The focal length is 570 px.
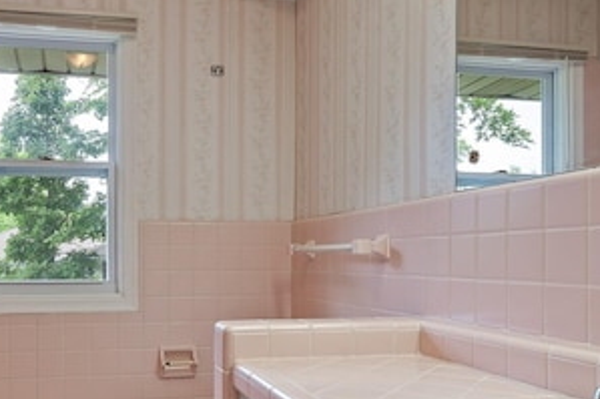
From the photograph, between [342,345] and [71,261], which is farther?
[71,261]

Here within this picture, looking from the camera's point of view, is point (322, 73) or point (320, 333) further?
point (322, 73)

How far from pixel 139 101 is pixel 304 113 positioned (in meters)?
0.72

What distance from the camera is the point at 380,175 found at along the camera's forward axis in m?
1.95

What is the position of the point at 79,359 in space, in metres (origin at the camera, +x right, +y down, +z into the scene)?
(-0.93, 0.68, 2.20)

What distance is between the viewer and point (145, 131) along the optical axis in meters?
2.41

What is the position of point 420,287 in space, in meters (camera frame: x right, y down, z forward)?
(0.32, 0.26, 1.66)

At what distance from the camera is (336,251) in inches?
85.4

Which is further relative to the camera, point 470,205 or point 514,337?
point 470,205

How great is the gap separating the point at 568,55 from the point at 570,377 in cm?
64

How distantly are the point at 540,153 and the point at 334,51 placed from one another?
1.14m

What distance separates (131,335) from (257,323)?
1.17 meters

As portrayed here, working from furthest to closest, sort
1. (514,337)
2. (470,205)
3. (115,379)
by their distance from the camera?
(115,379) → (470,205) → (514,337)

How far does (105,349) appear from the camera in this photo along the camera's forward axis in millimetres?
2249

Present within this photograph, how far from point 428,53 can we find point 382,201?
1.52 feet

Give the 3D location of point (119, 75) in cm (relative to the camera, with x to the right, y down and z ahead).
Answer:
(-79, -53, 241)

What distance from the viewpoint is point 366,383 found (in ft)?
3.59

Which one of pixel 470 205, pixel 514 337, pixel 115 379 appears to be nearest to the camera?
pixel 514 337

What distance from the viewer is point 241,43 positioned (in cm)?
261

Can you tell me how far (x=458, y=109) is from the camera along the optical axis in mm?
1623

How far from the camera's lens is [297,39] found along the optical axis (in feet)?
8.76

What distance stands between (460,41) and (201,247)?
52.5 inches

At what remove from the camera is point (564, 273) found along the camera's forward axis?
121cm
